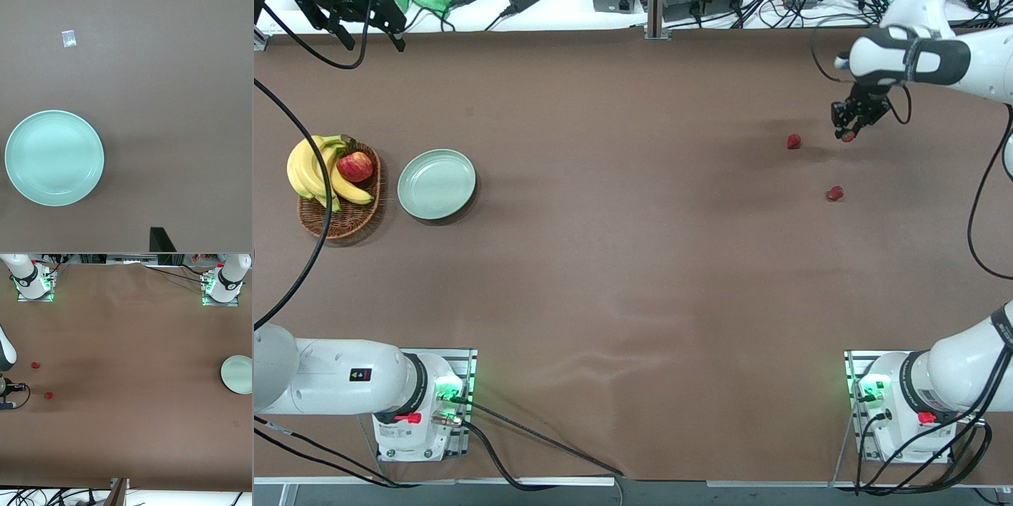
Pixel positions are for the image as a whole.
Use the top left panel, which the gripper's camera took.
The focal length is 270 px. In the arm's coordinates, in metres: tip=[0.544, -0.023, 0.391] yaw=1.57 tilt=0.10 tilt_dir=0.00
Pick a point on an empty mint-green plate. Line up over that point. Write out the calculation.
Empty mint-green plate: pixel (54, 158)
Where the gripper would land: (82, 125)
Error right in the picture: about -0.060 m
Error up in the picture: about -0.069 m
Picture right, in the arm's axes = (cos(yaw), sin(yaw)) = (cos(1.57), sin(1.57)) = (0.001, 1.000)
Picture up, in the arm's axes = (-sin(yaw), cos(yaw)) = (-1.000, 0.001)
Move = error right * picture right + error up * picture up = -0.060 * (0.001, 1.000) + (-0.069) * (-1.000, 0.001) = (0.069, -0.060) m
Goal = tip + move = (0.544, -0.023) + (0.069, -0.060) = (0.613, -0.083) m
Distance to move = sqrt(0.069^2 + (-0.060)^2) = 0.091 m
Lined up before the move (within 0.02 m)? 0.091 >= 0.02, so no
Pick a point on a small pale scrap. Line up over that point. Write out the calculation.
Small pale scrap: pixel (68, 38)
Where the gripper would land: (82, 125)
Error right in the picture: about -0.023 m
Error up in the picture: about 0.170 m
Picture right, in the arm's axes = (cos(yaw), sin(yaw)) = (cos(1.57), sin(1.57)) = (0.001, 1.000)
Picture up, in the arm's axes = (-sin(yaw), cos(yaw)) = (-1.000, 0.001)
Move = error right * picture right + error up * picture up = -0.023 * (0.001, 1.000) + 0.170 * (-1.000, 0.001) = (-0.170, -0.023) m
Goal = tip + move = (0.544, -0.023) + (-0.170, -0.023) = (0.374, -0.046) m
Distance to move = sqrt((-0.170)^2 + (-0.023)^2) = 0.172 m
Lined up before the move (within 0.02 m)? 0.172 >= 0.02, so no
